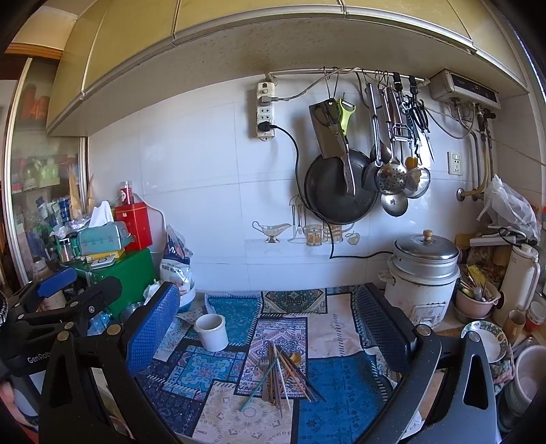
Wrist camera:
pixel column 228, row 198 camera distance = 72.5 cm.
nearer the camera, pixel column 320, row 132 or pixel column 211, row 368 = Pixel column 211, row 368.
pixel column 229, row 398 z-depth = 37.2 cm.
